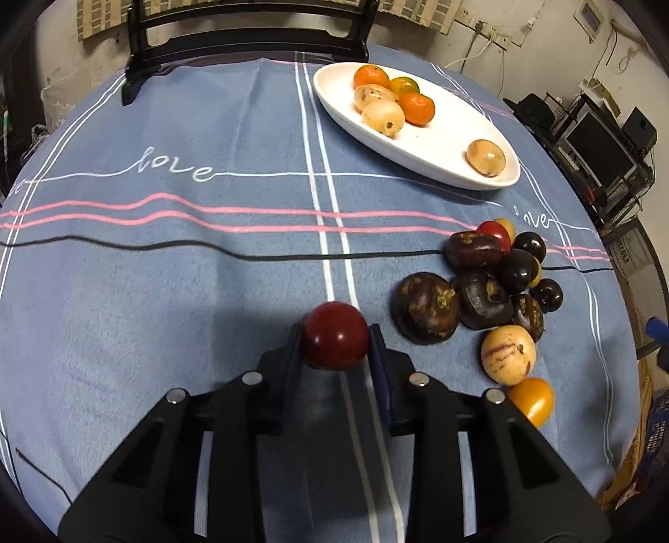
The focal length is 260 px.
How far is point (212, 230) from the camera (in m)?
0.140
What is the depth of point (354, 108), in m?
0.240
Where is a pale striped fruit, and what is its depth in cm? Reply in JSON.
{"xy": [508, 355], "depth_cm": 11.9}
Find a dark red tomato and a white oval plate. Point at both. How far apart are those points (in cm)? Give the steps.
Dark red tomato: at (335, 336), depth ≈ 10.5 cm
White oval plate: at (443, 138), depth ≈ 25.8 cm
Gap across the image ≈ 22.1 cm
Depth gap = 25.8 - 10.5 = 15.3 cm
Straight-line distance = sqrt(gap across the image^2 + depth gap^2) = sqrt(22.1^2 + 15.3^2) = 26.9 cm
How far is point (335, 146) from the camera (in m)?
0.204
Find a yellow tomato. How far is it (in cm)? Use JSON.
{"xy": [533, 401], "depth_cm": 10.2}
